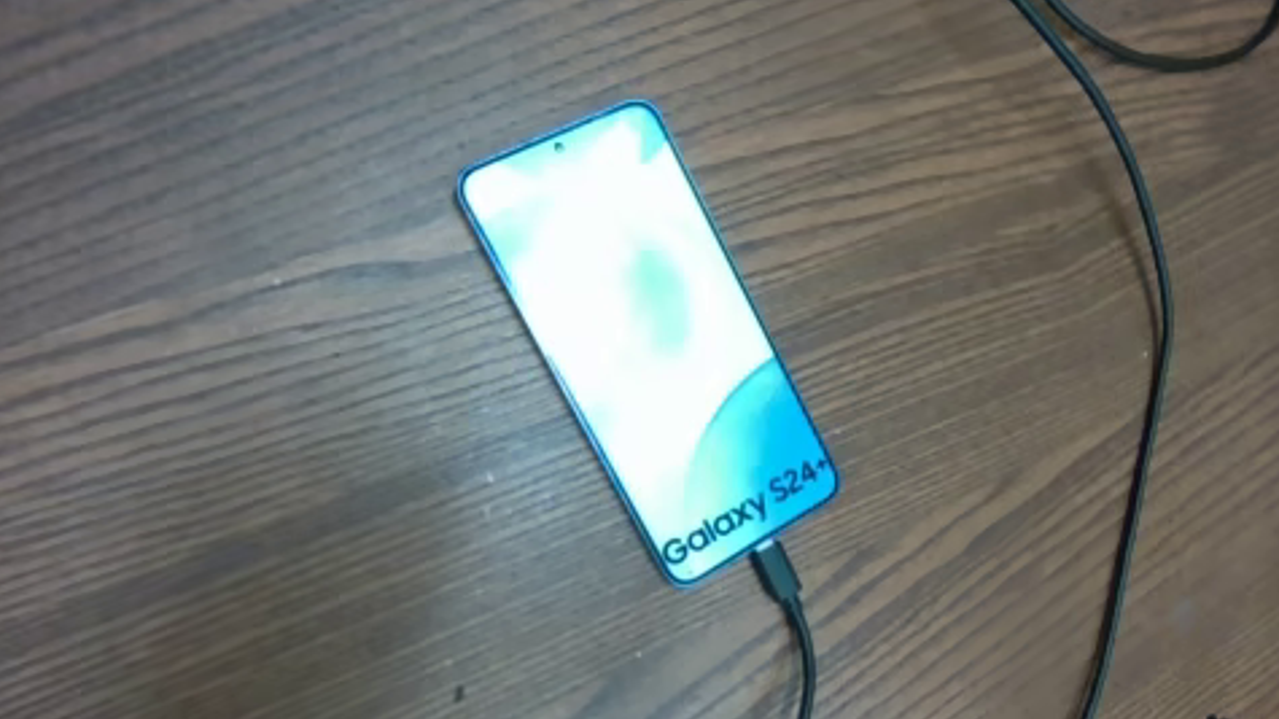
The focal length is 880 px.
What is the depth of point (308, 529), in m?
0.271
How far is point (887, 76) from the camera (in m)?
0.344
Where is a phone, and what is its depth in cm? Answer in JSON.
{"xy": [582, 206], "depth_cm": 29.4}
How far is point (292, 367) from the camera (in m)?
0.269
